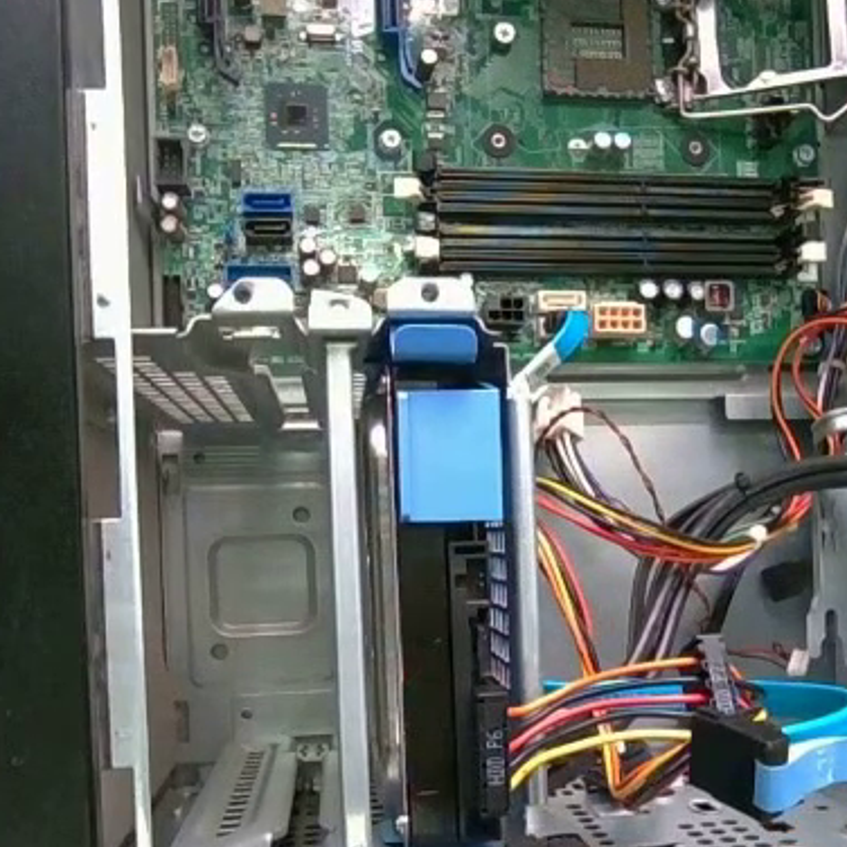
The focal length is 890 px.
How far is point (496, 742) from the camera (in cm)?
17.6
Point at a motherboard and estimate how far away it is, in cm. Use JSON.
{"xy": [357, 138], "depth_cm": 32.0}
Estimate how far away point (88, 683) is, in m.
0.15
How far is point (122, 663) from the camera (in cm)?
16.1
